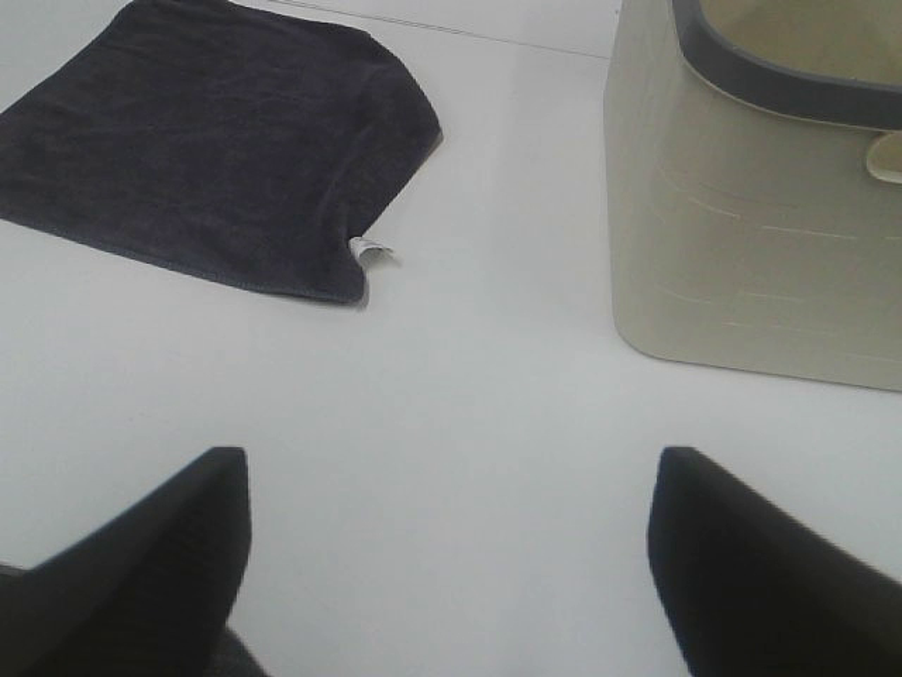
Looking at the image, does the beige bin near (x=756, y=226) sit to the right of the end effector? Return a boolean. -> True
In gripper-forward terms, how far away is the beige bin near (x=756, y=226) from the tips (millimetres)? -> 239
